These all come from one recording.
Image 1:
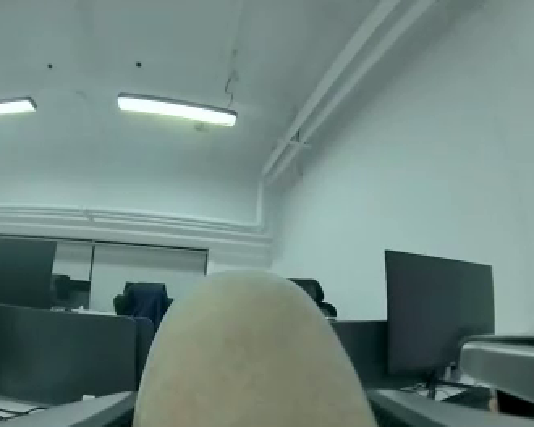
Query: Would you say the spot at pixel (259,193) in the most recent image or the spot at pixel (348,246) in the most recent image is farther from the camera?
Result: the spot at pixel (259,193) in the most recent image
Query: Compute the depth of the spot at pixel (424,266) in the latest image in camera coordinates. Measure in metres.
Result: approximately 0.70 meters
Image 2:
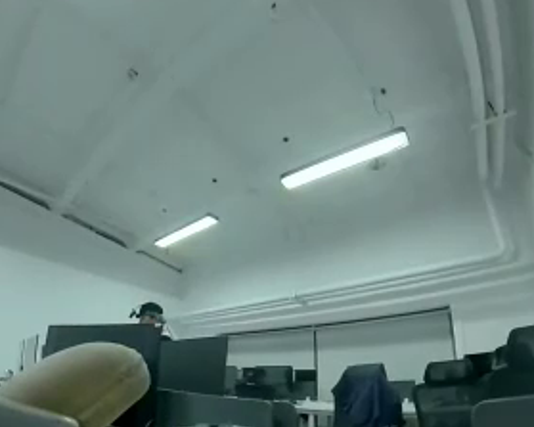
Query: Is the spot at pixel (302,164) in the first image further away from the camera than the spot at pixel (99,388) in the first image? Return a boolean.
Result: true
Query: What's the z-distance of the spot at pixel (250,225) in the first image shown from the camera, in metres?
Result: approximately 3.20 meters
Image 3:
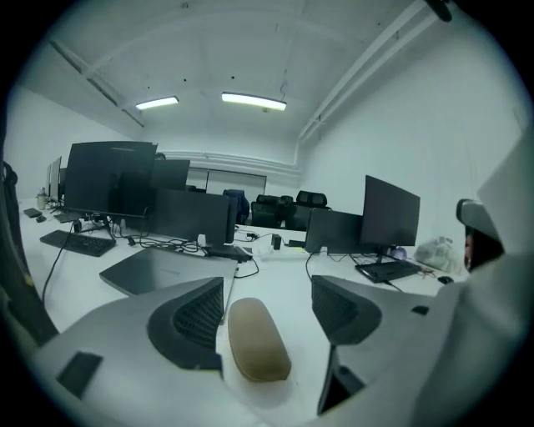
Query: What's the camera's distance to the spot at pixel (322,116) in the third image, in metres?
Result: approximately 1.95 meters
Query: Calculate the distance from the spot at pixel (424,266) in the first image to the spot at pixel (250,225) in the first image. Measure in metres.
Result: approximately 2.60 meters
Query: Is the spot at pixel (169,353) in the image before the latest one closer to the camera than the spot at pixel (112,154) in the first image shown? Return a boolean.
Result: true
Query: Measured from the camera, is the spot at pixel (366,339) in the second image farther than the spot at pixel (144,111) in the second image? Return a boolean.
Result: true
